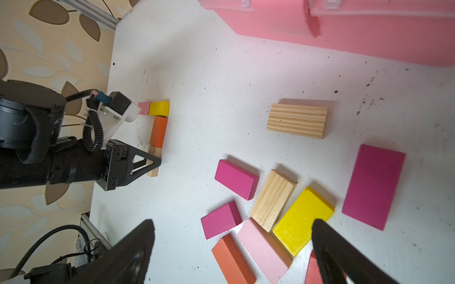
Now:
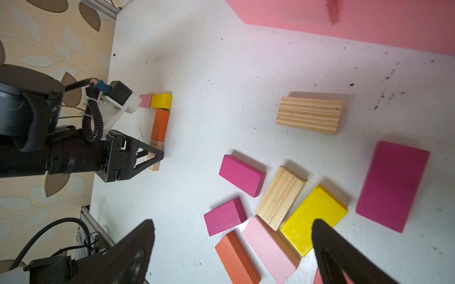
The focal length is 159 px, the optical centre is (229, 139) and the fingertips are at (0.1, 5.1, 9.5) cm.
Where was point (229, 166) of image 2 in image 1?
[224, 171]
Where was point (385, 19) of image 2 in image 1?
[360, 33]
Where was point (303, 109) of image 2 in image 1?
[292, 115]
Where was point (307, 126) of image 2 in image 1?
[295, 131]
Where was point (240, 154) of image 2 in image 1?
[235, 158]
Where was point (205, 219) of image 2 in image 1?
[202, 222]
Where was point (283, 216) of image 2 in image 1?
[275, 218]
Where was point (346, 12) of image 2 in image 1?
[326, 26]
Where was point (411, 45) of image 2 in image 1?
[387, 55]
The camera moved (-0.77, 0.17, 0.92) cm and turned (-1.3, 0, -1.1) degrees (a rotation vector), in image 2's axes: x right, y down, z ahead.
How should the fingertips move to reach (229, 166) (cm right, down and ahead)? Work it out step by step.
In image 1: (224, 171)
Lens distortion: small
Without the rotation = (224, 171) rotated by (1.3, 0, 1.1) degrees = (223, 167)
Shift in x = 223 − 229 = -6 px, too small to triangulate
Depth by eye ≈ 21.2 cm
Right of the camera ≈ -0.1 cm
Down from the camera ≈ 3.4 cm
Offset = (right, down, depth) − fingertips = (-0.1, 3.4, 21.2) − (0.1, 5.1, 9.5) = (-0.2, -1.7, 11.7) cm
Between the fingers? no
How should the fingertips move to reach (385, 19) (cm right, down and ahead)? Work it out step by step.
In image 1: (360, 33)
Lens distortion: small
Without the rotation = (360, 33) rotated by (1.3, 0, 1.1) degrees = (364, 30)
Shift in x = 364 − 385 = -21 px
Pixels from centre = 364 − 229 = 135 px
Depth = (focal length × move right − pixels from centre × move ahead) ÷ shift = (159 × (-0.77) − 135 × 0.92) ÷ (-21) = (-122.43 − 124.2) ÷ (-21) = -246.63 ÷ (-21) = 11.7 cm
Right of the camera ≈ 11.4 cm
Down from the camera ≈ -8.3 cm
Offset = (right, down, depth) − fingertips = (11.4, -8.3, 11.7) − (0.1, 5.1, 9.5) = (11.3, -13.4, 2.2) cm
Between the fingers? no
